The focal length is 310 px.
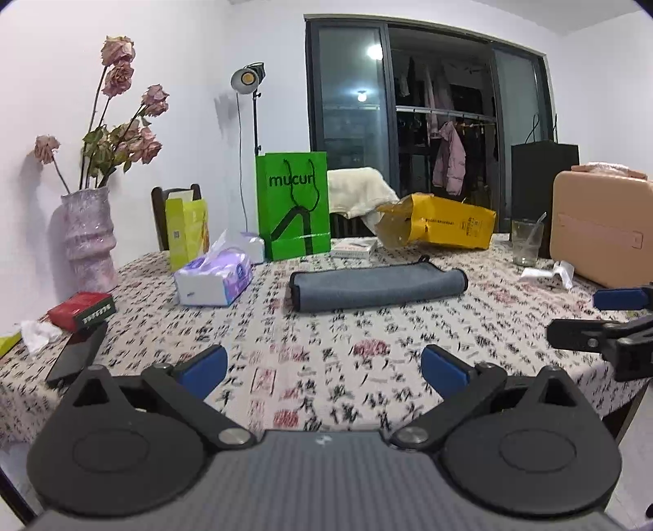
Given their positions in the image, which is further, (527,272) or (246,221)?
(246,221)

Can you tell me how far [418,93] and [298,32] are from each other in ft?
6.021

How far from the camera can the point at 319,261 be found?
745mm

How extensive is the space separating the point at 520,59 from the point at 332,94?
1959 mm

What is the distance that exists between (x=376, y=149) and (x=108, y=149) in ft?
6.862

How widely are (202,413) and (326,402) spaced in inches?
8.63

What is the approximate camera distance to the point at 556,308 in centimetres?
39.8

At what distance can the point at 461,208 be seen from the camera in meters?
0.723

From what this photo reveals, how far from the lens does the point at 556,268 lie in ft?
1.588

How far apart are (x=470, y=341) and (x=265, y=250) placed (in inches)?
22.41

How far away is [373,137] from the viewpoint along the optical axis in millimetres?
2240

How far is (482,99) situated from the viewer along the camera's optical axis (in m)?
3.182

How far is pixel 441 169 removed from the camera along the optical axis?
10.060ft

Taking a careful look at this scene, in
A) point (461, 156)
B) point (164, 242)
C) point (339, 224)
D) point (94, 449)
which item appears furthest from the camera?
point (461, 156)

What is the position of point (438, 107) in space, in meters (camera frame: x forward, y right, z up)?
(3.052, 1.340, 1.951)

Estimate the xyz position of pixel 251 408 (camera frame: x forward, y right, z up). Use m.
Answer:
(0.257, -0.068, -0.126)

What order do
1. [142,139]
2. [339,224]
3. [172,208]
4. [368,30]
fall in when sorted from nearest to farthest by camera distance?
[142,139], [172,208], [339,224], [368,30]

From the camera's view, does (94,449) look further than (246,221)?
No

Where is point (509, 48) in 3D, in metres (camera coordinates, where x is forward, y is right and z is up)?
(1.890, 1.736, 2.107)

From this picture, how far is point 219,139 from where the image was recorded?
1799 millimetres

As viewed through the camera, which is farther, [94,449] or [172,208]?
[172,208]

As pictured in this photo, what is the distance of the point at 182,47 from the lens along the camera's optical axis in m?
1.083

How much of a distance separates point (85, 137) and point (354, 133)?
6.940 ft
